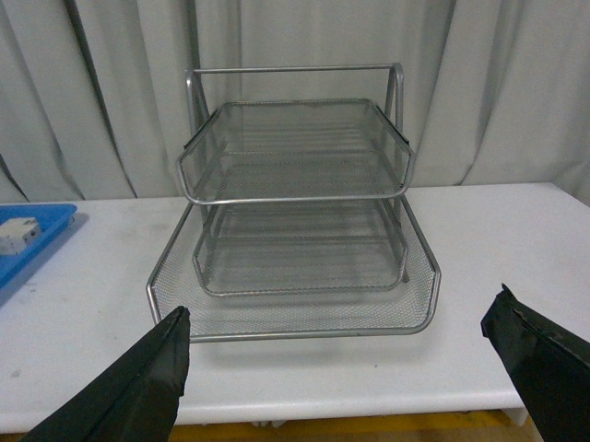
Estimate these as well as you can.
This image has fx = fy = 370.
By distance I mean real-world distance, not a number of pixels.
(1) What's the as-the-crow-flies distance from pixel (x=168, y=139) to pixel (x=113, y=412)?
Solution: 25.3 in.
(2) Can you tell how far pixel (x=279, y=99) is from the camera?
Solution: 25.5 in.
(3) need distance pixel (x=297, y=340) to pixel (x=356, y=133)
Solution: 16.3 in.
